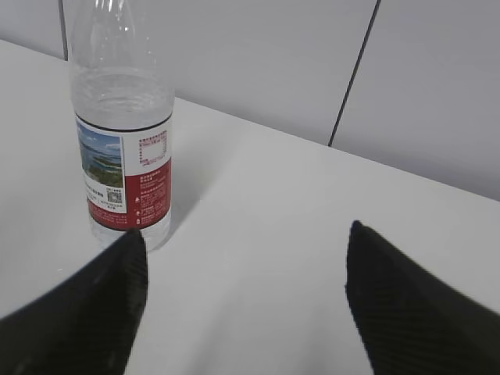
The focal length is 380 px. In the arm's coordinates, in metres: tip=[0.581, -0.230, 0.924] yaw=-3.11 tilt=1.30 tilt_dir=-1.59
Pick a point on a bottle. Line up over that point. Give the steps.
Bottle: pixel (122, 133)
Going straight down, the gripper lands: below the picture
Error right in the picture ~ -0.068 m
Error up in the picture ~ 0.124 m
Picture right, in the arm's axes = (cos(yaw), sin(yaw)) = (cos(-3.11), sin(-3.11)) = (-1.000, -0.032)
Picture up, in the arm's axes = (-sin(yaw), cos(yaw)) = (0.032, -1.000)
Move = error right * picture right + error up * picture up = -0.068 * (-1.000, -0.032) + 0.124 * (0.032, -1.000) = (0.072, -0.122) m
New position = tip + move = (0.581, -0.230) + (0.072, -0.122) = (0.653, -0.352) m
Length of the move = sqrt(0.072**2 + (-0.122)**2) = 0.142 m
Lined up before moving (within 0.02 m)? 0.142 >= 0.02, so no
